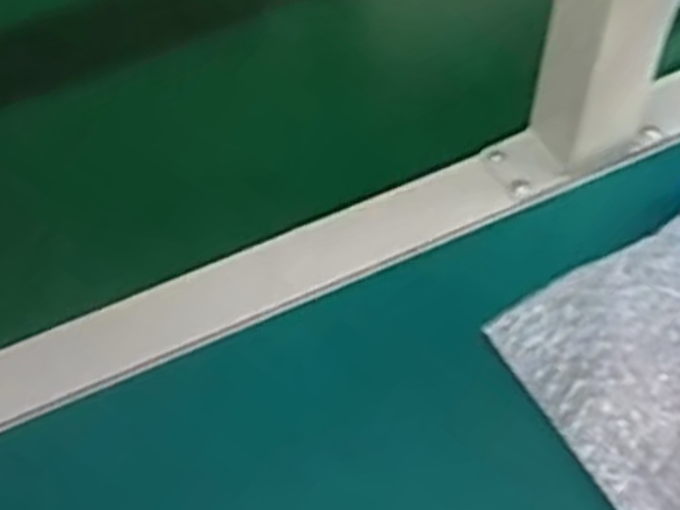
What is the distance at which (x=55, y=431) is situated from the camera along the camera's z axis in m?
0.533

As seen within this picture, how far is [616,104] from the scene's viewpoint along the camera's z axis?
1.864ft

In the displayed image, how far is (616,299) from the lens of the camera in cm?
53.6

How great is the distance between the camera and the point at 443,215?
0.593m

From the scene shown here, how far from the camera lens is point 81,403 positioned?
539 mm

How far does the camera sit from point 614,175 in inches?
24.05

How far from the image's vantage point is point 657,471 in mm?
491

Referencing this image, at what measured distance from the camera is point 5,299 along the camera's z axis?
732 millimetres

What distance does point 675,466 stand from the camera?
0.492 meters
